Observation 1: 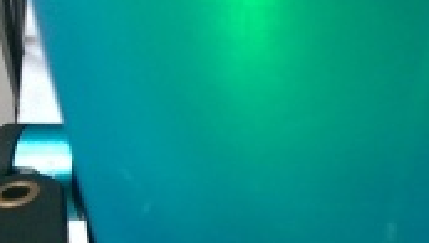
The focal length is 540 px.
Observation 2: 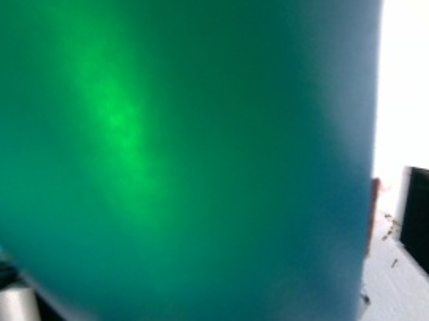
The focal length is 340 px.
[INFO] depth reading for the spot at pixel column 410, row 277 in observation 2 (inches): 5.5
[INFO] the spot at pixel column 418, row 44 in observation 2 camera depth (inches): 9.8
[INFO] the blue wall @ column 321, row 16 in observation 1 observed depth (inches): 1.6
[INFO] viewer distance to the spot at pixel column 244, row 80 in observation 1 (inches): 1.8
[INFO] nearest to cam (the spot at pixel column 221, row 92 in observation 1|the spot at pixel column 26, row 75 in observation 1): spot at pixel column 221, row 92 in observation 1
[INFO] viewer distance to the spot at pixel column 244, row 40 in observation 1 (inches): 1.7
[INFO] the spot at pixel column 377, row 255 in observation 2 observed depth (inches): 5.8
